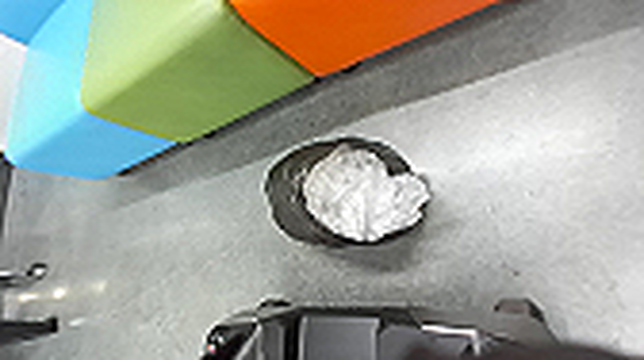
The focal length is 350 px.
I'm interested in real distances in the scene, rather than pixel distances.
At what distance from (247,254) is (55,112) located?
735mm

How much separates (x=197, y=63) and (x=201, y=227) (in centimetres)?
65.8

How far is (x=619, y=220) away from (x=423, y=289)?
39.9 centimetres

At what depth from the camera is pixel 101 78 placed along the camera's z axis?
91.9 centimetres

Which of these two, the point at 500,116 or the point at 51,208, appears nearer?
the point at 500,116

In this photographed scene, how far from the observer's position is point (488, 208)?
0.765 m

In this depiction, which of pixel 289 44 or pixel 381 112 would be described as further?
pixel 381 112

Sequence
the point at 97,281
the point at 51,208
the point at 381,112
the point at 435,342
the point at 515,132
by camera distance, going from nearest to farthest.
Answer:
1. the point at 435,342
2. the point at 515,132
3. the point at 381,112
4. the point at 97,281
5. the point at 51,208

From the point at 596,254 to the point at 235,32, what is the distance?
845 millimetres

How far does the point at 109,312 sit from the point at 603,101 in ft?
6.037

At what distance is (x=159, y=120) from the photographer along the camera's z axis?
106.7 centimetres

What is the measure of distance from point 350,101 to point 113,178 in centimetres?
133.4

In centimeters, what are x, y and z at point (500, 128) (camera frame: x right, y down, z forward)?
(40.6, -11.8, 78.4)

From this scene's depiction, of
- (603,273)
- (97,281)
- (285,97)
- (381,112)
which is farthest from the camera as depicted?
(97,281)

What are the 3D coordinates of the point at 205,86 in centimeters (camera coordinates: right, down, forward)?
(-30.7, -24.9, 91.6)

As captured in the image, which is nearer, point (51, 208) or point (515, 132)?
point (515, 132)

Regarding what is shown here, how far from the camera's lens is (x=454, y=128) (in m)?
0.839

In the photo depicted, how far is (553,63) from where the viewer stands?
0.753 meters

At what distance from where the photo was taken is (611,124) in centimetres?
68.1

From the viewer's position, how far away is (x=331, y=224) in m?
0.740

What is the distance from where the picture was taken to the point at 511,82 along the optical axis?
31.09 inches

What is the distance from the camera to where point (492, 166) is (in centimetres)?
77.8

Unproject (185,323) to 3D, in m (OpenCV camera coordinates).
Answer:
(-0.476, 0.507, 1.217)
